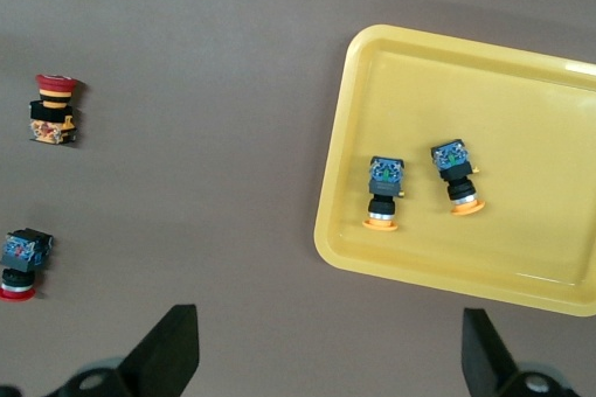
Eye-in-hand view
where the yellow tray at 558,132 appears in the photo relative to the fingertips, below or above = Above.
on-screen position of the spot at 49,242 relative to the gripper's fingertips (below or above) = Above.
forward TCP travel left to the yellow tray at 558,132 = 33.0cm.
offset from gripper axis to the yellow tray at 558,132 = Right by 22.3cm, then up by 4.6cm.
